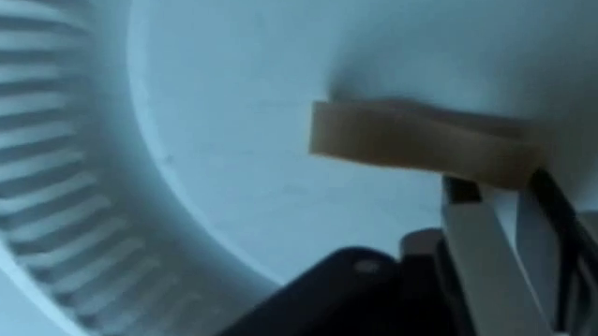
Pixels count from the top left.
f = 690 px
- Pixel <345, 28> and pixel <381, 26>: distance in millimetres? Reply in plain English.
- My estimate is 7 millimeters.
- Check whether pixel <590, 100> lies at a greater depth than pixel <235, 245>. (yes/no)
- no
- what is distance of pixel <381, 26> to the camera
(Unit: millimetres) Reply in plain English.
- It's 141 millimeters away.
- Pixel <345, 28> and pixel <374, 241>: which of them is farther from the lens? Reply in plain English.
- Pixel <374, 241>.
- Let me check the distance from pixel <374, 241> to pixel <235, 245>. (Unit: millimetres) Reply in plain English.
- I'd say 36 millimeters.
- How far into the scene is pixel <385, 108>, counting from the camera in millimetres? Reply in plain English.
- Approximately 149 millimeters.
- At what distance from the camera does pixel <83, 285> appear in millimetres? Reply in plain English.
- That's 180 millimeters.
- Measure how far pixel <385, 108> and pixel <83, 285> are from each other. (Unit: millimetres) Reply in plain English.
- Somewhere around 89 millimeters.
